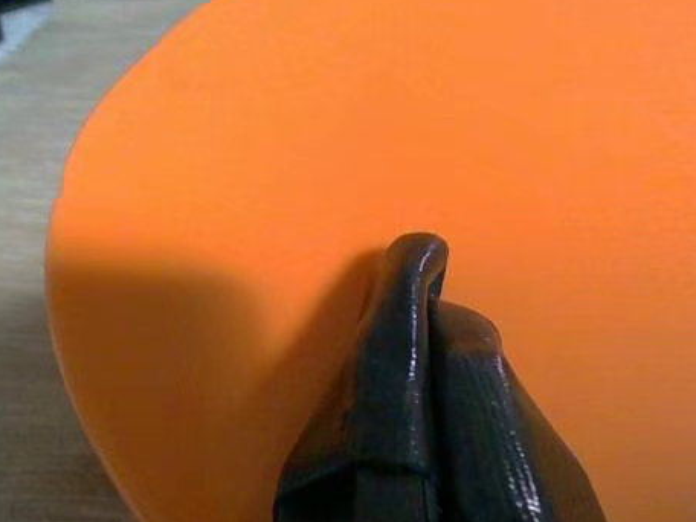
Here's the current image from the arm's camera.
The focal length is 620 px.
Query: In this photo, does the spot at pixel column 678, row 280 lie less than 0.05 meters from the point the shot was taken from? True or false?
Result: False
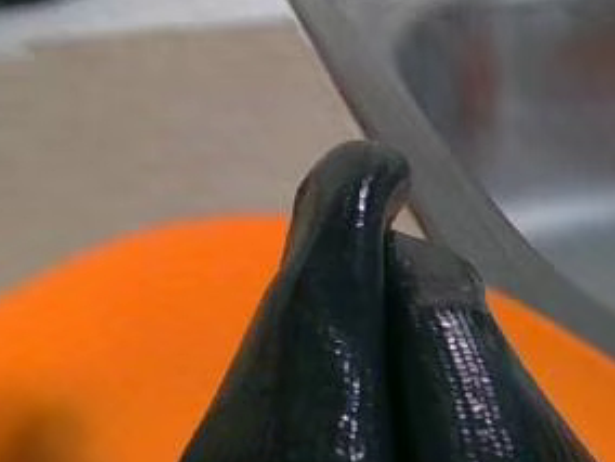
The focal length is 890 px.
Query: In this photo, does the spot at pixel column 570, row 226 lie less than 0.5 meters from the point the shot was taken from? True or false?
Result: False
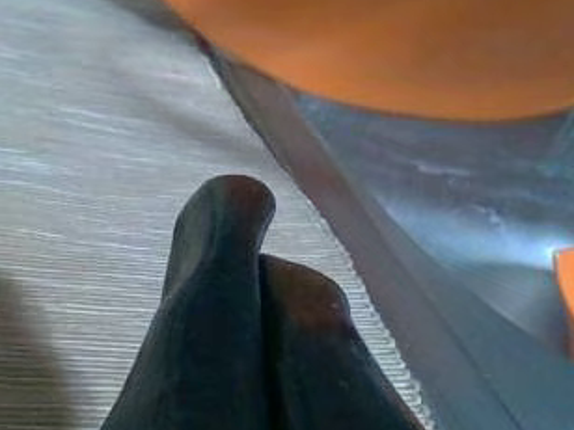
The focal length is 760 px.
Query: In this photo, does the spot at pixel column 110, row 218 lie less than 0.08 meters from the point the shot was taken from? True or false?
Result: False
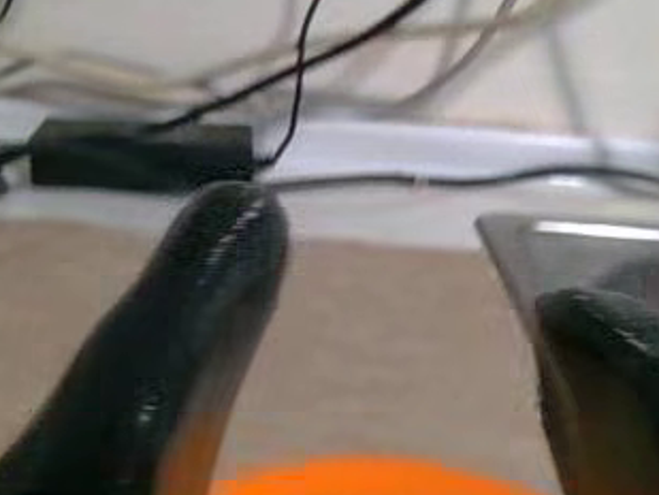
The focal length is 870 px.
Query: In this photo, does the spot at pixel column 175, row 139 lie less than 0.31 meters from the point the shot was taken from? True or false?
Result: False
